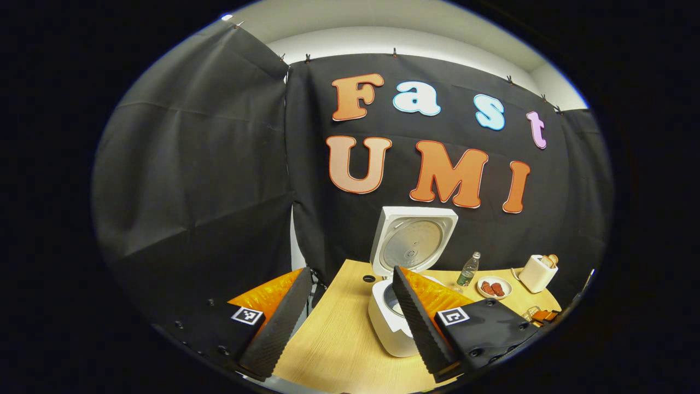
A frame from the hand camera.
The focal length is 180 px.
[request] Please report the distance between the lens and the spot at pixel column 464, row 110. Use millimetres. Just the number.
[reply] 618
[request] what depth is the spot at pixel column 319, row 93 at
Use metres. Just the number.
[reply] 0.807
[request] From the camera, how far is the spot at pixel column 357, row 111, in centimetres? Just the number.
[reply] 77.4
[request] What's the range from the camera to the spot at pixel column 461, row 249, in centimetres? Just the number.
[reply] 73.4
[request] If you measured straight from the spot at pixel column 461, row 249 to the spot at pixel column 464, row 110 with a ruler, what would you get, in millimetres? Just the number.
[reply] 798
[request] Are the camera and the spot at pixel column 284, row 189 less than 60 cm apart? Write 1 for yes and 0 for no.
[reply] 0
